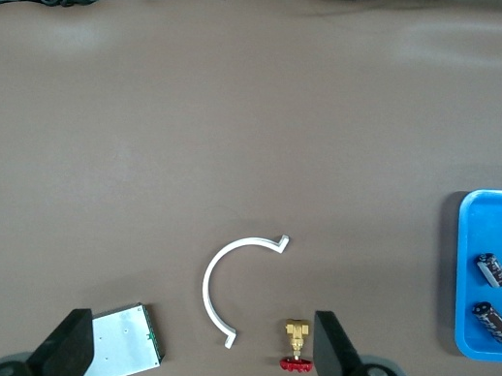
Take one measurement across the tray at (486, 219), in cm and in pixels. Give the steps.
Physical size ≈ 26.0 cm
Edges: (493, 190), (493, 360)
Apparent size = 360 - 190 = 170 px
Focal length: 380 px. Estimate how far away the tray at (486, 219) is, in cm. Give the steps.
Distance from the camera = focal length × physical size / apparent size = 380 × 26.0 / 170 = 58.1 cm
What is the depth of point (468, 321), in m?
0.592
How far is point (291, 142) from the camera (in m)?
0.617
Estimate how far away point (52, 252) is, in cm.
62.5
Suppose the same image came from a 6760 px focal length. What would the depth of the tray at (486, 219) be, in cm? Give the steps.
Distance from the camera = focal length × physical size / apparent size = 6760 × 26.0 / 170 = 1033.9 cm
